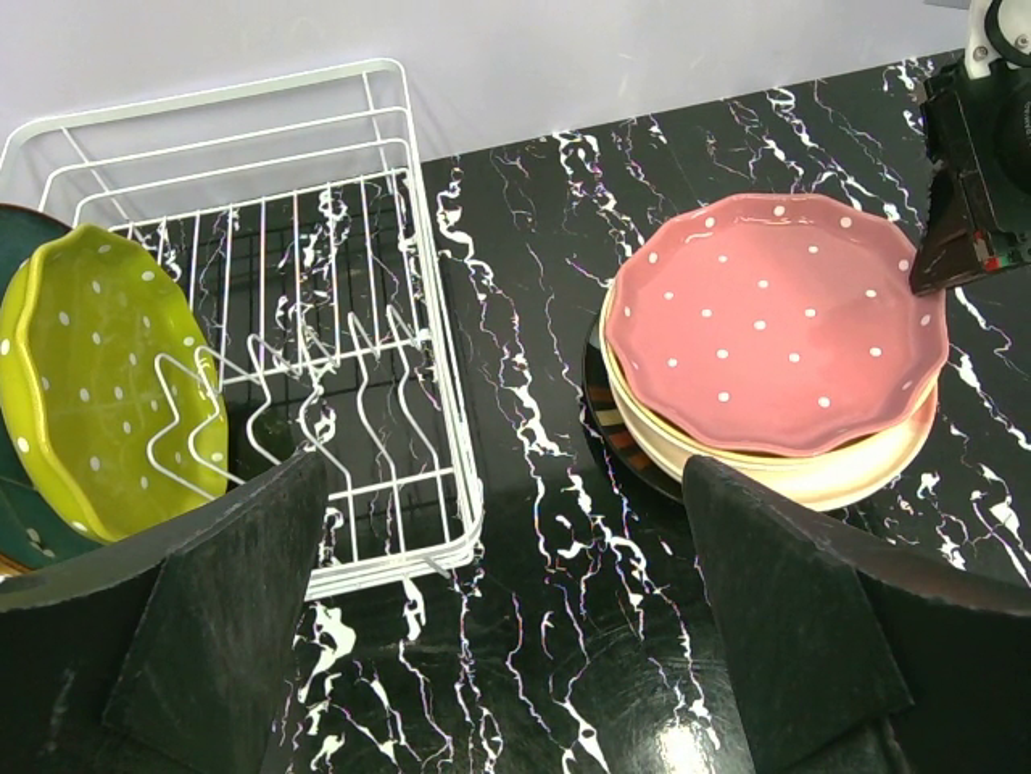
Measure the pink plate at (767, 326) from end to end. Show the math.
True span ≈ 19.7 cm
Edges: (606, 325), (944, 325)
Apparent span = 944 - 606 = 338 px
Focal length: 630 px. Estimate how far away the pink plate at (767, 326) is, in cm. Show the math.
Distance from the camera = focal length · true span / apparent span = 630 · 19.7 / 338 = 36.7 cm
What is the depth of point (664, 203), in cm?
55.8
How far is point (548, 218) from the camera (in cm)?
55.8
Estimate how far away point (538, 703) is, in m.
0.368
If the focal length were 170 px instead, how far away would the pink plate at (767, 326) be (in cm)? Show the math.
Distance from the camera = focal length · true span / apparent span = 170 · 19.7 / 338 = 9.9 cm
